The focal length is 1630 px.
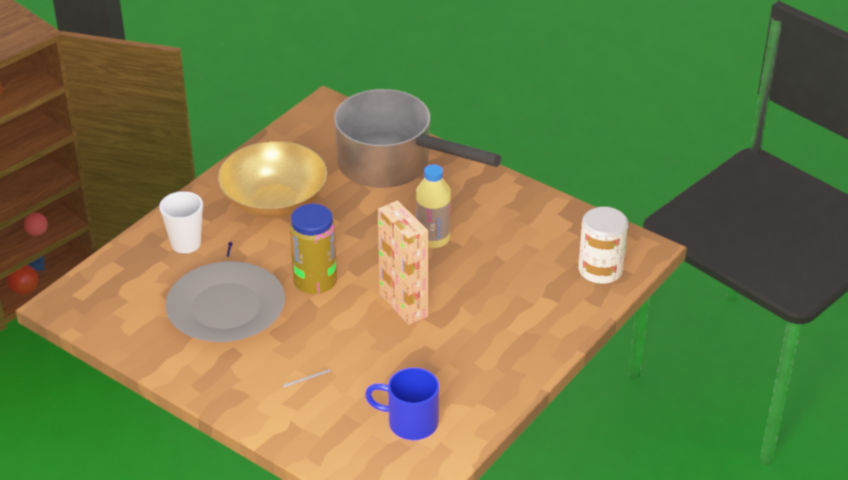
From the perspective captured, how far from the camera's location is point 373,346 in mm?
2575

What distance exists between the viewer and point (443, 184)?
8.842 feet

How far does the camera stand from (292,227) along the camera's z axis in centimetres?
259.7

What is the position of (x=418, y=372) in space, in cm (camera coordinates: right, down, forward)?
(-0.8, 19.8, 243.2)

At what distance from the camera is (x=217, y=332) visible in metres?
2.585

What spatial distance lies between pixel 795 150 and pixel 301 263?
2.261 m

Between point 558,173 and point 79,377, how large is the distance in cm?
141.1

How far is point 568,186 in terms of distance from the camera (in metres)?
4.378

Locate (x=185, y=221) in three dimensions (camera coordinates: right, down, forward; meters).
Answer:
(-0.395, -0.031, 2.690)

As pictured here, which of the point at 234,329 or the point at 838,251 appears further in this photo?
the point at 838,251

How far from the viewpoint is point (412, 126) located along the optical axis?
2968 mm

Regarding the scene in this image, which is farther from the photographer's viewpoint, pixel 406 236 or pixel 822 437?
pixel 822 437

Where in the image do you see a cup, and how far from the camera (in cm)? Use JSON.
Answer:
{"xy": [183, 220], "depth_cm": 268.7}

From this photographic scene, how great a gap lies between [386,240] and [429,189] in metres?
0.164

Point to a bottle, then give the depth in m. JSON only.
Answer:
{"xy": [434, 206], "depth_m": 2.698}

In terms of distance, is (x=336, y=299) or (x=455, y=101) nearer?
(x=336, y=299)

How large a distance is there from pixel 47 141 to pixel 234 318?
1.374m

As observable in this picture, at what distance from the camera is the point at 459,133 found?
14.956 ft

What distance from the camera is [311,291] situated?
2.656 m
